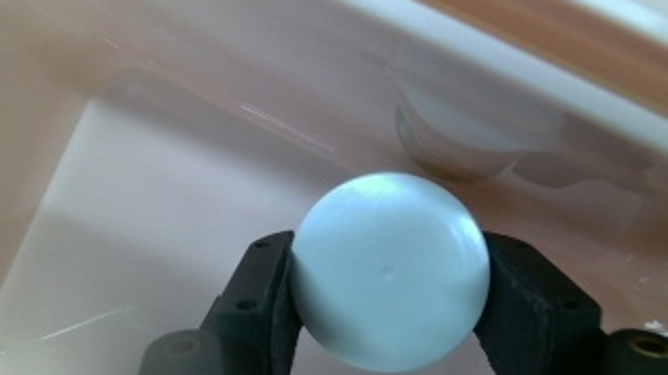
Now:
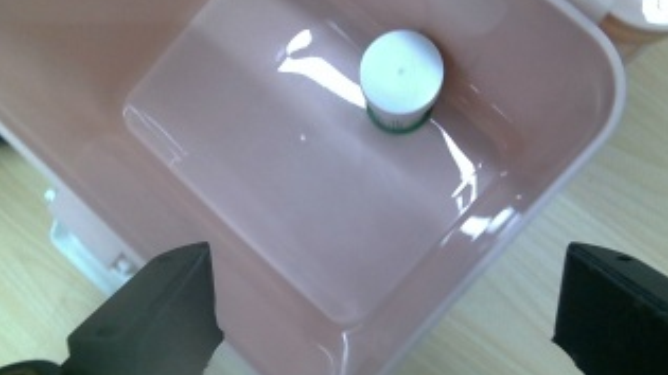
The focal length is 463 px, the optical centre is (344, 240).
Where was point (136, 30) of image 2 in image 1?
out of view
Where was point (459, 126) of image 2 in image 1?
hidden
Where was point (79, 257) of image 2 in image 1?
out of view
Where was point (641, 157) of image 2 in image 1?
out of view
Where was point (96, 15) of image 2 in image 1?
out of view
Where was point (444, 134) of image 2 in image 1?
hidden
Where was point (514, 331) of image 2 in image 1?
out of view
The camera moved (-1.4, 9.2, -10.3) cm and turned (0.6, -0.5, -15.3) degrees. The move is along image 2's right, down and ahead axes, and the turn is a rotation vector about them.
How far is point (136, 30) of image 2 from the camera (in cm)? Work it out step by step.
In image 1: out of view, so can't triangulate
Depth by eye ≈ 26.0 cm
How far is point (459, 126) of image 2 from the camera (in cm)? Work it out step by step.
In image 1: hidden, so can't triangulate
Depth by eye ≈ 27.0 cm
